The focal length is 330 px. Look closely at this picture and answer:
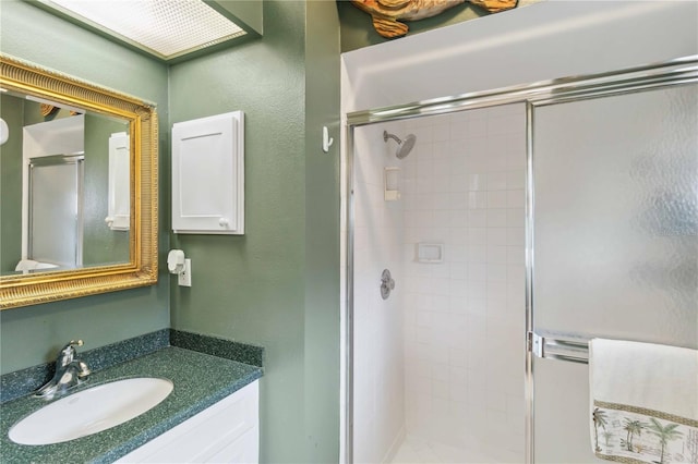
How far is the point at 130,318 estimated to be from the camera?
1.42 meters

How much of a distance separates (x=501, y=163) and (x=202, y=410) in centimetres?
203

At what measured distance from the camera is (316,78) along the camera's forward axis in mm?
1327

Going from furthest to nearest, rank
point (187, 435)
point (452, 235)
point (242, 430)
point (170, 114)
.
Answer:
1. point (452, 235)
2. point (170, 114)
3. point (242, 430)
4. point (187, 435)

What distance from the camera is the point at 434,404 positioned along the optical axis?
2324 millimetres

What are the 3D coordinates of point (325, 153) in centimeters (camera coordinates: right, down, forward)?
(-10, -33, 140)

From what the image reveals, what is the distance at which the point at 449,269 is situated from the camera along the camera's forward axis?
7.44 ft

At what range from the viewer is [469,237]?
220cm

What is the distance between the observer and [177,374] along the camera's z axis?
126 cm

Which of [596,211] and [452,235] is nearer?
[596,211]

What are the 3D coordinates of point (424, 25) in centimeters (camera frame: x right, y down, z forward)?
(30, -82, 133)

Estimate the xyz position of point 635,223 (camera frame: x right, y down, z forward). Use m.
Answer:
(0.98, -0.03, 1.14)

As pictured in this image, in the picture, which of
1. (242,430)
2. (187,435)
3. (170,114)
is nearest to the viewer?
(187,435)

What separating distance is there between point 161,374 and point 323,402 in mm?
643

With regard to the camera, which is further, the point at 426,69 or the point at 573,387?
the point at 426,69

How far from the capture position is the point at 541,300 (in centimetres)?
130

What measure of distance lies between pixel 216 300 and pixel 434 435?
1.83 meters

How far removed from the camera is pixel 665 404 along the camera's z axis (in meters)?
1.09

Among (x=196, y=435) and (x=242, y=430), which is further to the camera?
(x=242, y=430)

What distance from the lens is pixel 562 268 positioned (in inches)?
49.7

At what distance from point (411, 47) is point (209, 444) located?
5.56 feet

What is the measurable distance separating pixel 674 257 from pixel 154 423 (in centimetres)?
169

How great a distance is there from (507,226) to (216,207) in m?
1.71
